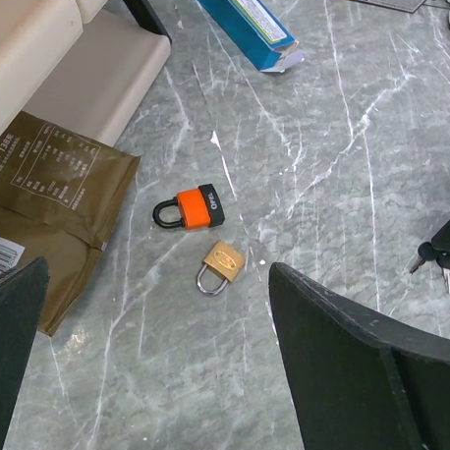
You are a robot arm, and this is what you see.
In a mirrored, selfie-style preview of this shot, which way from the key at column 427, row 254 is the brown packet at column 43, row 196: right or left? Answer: Right
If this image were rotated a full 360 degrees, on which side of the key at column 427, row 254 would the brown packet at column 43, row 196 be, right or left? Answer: Left
